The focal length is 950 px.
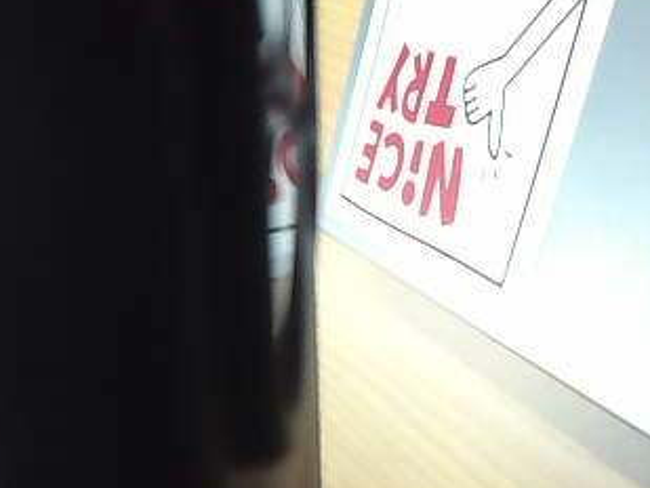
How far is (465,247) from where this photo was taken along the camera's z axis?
0.203 meters

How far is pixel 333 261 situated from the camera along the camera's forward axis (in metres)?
0.300

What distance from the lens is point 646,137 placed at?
0.162 metres

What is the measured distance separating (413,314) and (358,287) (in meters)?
0.031

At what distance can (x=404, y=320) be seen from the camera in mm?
258

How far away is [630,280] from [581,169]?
2.5 centimetres

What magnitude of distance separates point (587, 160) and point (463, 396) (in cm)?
7.9

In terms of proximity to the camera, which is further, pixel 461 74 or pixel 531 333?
pixel 461 74

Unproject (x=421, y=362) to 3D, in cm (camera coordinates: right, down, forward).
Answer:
(2.5, 3.1, 24.9)

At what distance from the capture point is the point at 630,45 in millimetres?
168

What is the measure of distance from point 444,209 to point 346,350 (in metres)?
0.086

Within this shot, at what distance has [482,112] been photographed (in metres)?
0.204

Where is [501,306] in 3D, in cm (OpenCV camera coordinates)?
(3.6, 1.3, 19.1)

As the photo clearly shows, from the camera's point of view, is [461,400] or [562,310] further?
[461,400]

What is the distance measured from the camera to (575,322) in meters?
0.172

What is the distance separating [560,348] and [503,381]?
0.046 m

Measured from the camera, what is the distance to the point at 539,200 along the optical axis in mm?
184

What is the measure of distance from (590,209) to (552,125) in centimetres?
2.1

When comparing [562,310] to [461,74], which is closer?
[562,310]

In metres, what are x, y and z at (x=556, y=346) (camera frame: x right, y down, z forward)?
(0.043, 0.019, 0.176)

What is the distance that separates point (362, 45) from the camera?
0.255m
